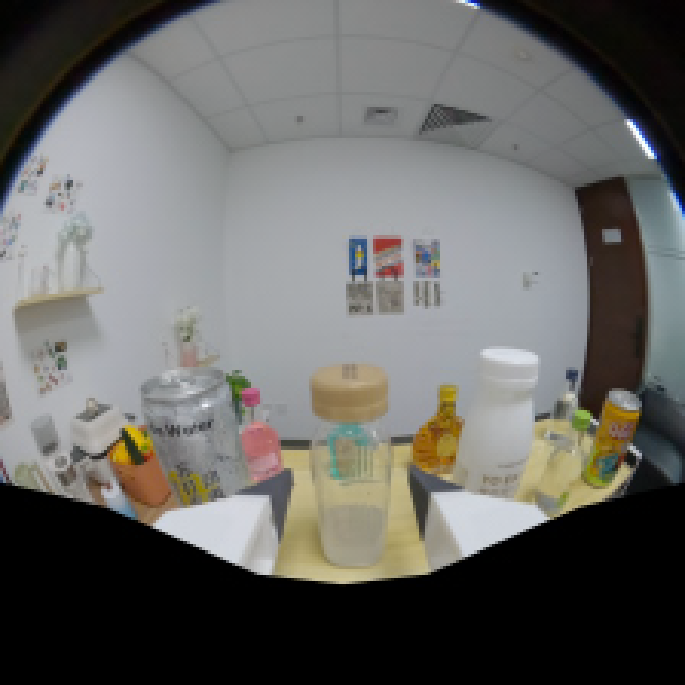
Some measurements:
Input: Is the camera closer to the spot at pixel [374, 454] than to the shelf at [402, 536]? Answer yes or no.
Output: yes
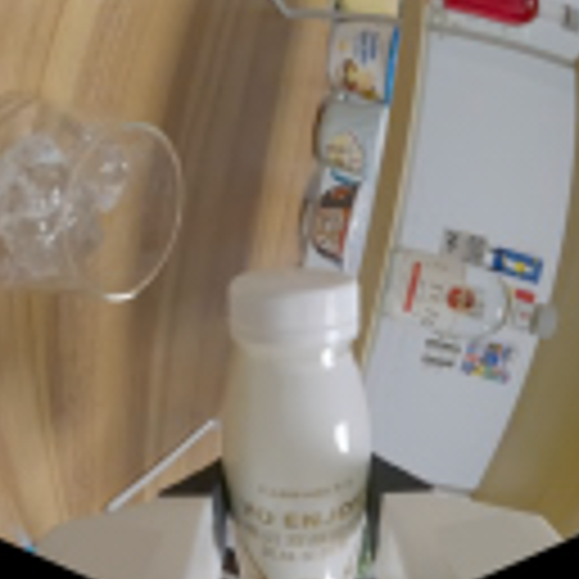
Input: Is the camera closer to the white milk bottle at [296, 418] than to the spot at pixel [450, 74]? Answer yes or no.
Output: yes
